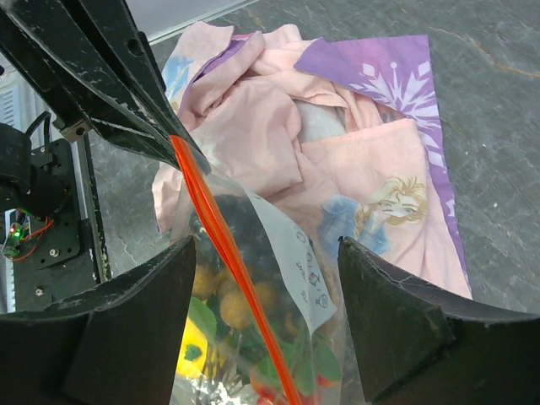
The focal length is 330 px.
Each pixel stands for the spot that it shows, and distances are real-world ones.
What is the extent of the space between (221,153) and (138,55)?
209mm

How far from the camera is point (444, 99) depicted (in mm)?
440

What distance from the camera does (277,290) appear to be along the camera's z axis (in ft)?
0.75

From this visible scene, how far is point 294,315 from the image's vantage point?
0.759 feet

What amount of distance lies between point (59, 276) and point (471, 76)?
0.62 metres

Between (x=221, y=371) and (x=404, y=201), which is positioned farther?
(x=404, y=201)

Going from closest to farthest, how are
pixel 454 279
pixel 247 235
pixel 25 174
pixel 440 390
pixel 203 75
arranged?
pixel 440 390 → pixel 247 235 → pixel 454 279 → pixel 25 174 → pixel 203 75

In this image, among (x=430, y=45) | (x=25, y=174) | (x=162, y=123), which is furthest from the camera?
(x=430, y=45)

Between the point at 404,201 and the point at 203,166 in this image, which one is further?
the point at 404,201

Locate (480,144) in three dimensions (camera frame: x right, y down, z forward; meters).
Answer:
(0.266, -0.074, 0.411)

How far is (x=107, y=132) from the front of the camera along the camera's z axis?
8.66 inches

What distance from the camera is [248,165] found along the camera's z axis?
1.285 feet

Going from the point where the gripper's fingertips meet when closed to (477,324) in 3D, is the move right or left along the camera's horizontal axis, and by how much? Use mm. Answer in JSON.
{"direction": "right", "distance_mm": 33}

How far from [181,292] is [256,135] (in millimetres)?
302

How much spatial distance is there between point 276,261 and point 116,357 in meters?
0.16

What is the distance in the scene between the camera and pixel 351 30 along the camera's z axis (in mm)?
506

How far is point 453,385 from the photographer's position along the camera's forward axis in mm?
61

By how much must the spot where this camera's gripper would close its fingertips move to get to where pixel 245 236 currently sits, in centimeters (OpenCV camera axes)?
(-1.5, 0.6, 7.6)

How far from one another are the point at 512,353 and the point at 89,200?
52.3cm

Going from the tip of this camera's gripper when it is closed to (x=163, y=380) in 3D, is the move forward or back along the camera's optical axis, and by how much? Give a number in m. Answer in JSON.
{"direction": "back", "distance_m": 0.046}

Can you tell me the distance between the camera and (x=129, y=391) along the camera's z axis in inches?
3.17

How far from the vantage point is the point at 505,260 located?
14.23 inches

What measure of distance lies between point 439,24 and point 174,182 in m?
0.45

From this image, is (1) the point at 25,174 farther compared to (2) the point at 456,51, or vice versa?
(2) the point at 456,51

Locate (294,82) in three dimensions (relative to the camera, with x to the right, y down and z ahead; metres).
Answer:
(0.034, -0.164, 0.445)

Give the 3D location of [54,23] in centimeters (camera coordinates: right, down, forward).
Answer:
(-10.1, -8.4, 15.2)

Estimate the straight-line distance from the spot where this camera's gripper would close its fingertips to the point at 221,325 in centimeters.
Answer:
11.1
